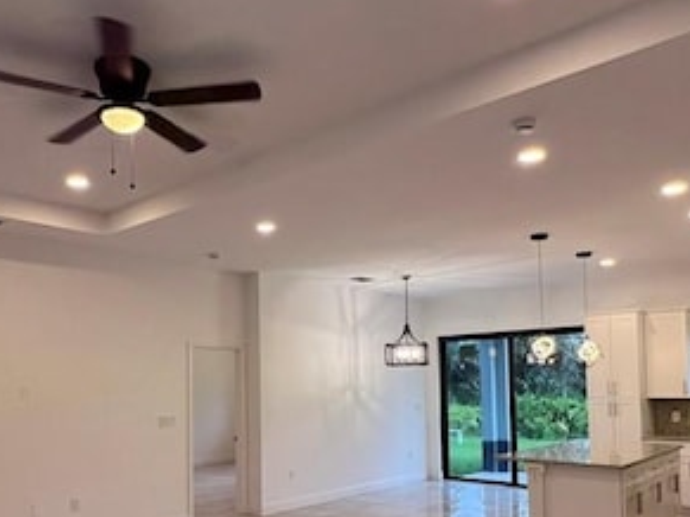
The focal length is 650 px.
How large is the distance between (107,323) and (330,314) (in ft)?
11.1

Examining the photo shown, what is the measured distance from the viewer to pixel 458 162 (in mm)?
4221

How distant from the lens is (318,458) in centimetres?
829

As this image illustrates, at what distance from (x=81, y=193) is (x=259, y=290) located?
9.90 feet

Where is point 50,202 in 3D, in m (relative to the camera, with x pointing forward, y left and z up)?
(5.31, 2.49, 0.44)

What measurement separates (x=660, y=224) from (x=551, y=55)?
3.44 metres

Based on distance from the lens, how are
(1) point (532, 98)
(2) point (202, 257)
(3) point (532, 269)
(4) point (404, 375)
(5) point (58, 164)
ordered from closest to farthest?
(1) point (532, 98) → (5) point (58, 164) → (2) point (202, 257) → (3) point (532, 269) → (4) point (404, 375)

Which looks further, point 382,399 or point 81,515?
point 382,399

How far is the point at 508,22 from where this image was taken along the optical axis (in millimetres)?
3081

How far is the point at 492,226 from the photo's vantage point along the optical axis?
19.5ft

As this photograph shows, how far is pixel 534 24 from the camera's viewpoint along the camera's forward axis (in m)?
3.12

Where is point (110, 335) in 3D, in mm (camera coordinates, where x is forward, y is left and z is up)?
(6278, 2394, -801)

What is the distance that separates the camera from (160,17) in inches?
113

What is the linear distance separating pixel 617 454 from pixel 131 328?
4791mm

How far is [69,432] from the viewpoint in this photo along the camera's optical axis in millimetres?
5729

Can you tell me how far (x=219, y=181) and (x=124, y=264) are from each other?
7.69 ft

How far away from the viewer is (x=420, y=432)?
10345mm

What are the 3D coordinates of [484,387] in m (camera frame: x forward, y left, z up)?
(10.42, -2.17, -2.13)

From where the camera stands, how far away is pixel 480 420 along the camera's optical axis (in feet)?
34.1

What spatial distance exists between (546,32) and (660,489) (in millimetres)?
4804

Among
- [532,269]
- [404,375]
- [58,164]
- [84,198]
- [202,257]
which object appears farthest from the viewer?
[404,375]

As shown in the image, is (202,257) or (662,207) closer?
(662,207)

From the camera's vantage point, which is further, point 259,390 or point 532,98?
point 259,390
